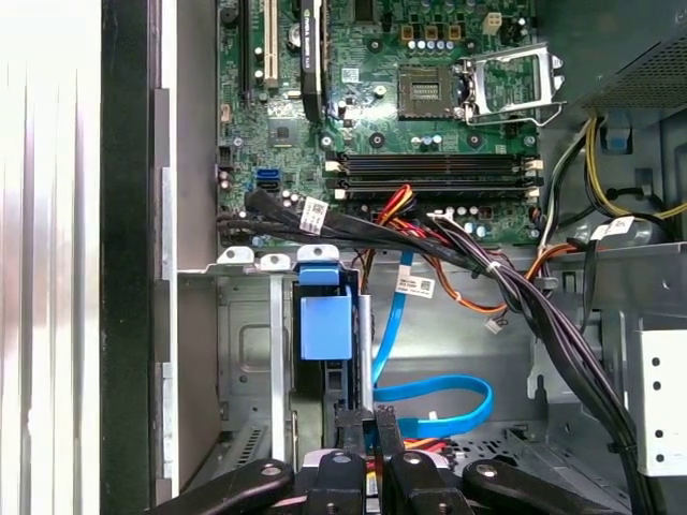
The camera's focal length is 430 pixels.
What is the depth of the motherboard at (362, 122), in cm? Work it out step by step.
True size ≈ 23.6 cm
Edges: (218, 122), (530, 122)
Apparent size = 530 - 218 = 312 px
Depth = focal length · true size / apparent size = 430 · 23.6 / 312 = 32.5 cm
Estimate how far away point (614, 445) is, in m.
0.21
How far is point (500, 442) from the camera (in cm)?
31.9
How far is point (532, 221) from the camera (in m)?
0.32
